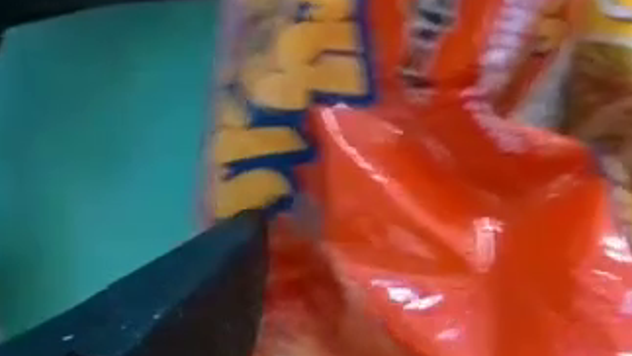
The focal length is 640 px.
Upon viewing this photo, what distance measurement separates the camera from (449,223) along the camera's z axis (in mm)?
88

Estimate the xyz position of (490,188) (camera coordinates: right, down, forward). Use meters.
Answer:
(0.025, 0.002, 0.090)

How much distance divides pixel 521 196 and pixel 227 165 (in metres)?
0.05

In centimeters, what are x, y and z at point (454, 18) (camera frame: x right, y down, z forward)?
(2.0, -2.3, 9.0)

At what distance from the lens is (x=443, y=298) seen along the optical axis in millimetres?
85

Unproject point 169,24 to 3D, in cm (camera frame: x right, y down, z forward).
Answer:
(-4.1, -4.4, 18.6)

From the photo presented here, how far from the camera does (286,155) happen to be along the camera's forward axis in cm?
10.3

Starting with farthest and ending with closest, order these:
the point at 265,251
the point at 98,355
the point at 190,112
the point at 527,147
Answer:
the point at 190,112 → the point at 265,251 → the point at 527,147 → the point at 98,355

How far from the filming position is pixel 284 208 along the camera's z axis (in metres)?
0.10

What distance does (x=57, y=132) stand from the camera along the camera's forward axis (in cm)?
20.2

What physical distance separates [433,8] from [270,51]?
0.03 m

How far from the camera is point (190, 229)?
18.0 centimetres

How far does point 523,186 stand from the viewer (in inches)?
3.44

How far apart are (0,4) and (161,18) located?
4.2 centimetres

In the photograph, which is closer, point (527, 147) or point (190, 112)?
point (527, 147)

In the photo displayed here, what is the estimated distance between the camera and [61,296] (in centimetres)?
19.9

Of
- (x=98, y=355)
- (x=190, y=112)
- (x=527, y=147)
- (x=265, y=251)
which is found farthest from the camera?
(x=190, y=112)

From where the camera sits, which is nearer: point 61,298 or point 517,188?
point 517,188

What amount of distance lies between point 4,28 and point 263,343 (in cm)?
11.9

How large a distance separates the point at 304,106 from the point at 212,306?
0.03 metres

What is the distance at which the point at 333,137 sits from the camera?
9.4 centimetres

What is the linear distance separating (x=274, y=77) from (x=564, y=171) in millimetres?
48

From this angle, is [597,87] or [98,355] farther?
[597,87]
